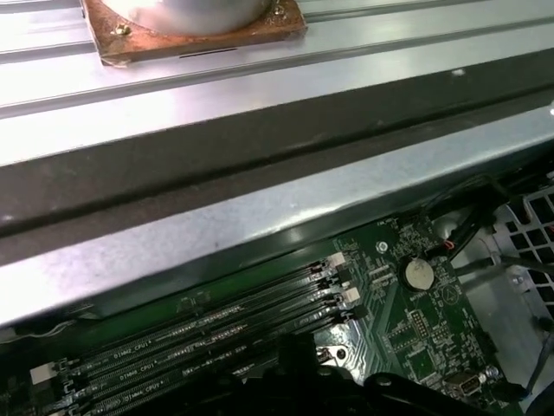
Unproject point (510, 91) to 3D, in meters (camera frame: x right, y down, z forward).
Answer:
(0.045, -0.024, 0.066)

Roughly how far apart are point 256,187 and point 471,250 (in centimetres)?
25.6

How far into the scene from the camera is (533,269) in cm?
23.9

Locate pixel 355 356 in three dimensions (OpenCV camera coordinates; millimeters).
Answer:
(46, 82, 196)

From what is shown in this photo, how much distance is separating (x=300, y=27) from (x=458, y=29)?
6.40 inches

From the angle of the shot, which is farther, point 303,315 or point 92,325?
point 303,315

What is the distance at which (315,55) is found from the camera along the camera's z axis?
27.5 centimetres

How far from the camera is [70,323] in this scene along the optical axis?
0.159 m

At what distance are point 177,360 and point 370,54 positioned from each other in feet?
0.887

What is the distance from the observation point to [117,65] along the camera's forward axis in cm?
23.4

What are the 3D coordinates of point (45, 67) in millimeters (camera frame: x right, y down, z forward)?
(-152, -96, 223)

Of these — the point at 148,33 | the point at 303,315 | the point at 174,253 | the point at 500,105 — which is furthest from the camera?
the point at 148,33

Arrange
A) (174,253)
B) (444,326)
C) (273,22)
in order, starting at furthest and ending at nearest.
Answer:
(273,22), (444,326), (174,253)

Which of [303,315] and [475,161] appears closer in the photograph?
[475,161]

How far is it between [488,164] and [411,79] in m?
0.023

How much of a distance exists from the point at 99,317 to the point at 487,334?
9.01 inches

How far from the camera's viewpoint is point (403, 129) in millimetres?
59

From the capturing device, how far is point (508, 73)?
0.067 meters

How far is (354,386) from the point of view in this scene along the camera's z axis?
0.342ft

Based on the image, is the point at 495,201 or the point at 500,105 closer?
the point at 500,105

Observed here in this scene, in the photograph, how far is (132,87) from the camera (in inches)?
9.16

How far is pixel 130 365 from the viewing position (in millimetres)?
168

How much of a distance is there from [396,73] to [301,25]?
0.088 meters
